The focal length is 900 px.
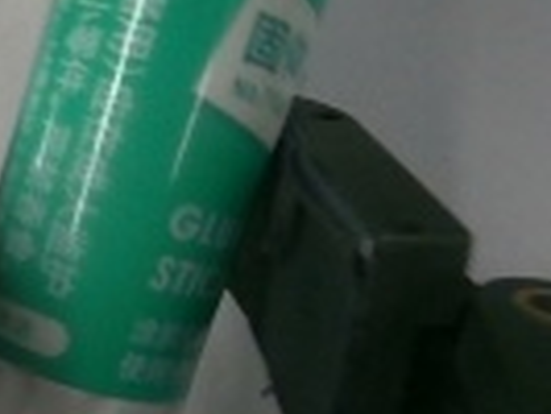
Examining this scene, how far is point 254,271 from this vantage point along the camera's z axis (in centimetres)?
8.9

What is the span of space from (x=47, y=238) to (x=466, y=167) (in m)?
0.069

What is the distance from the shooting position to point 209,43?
79mm

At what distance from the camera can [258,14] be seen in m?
0.081

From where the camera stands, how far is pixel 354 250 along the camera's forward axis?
2.89 inches

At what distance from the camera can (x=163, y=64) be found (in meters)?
0.078

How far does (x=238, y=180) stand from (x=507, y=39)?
67 millimetres

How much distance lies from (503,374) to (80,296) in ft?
0.115

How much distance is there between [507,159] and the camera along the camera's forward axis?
13.1cm

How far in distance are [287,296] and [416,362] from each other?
13mm

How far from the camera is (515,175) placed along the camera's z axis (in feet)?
0.427

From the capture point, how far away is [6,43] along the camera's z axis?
146 millimetres

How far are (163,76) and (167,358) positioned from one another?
0.086ft

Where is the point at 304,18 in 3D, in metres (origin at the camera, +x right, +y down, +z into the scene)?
(0.002, -0.017, 0.085)

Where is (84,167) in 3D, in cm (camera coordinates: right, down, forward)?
(-1.7, -0.4, 7.9)

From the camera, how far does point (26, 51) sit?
0.475 ft

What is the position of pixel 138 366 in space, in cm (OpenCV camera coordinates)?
(-1.3, 1.5, 8.2)
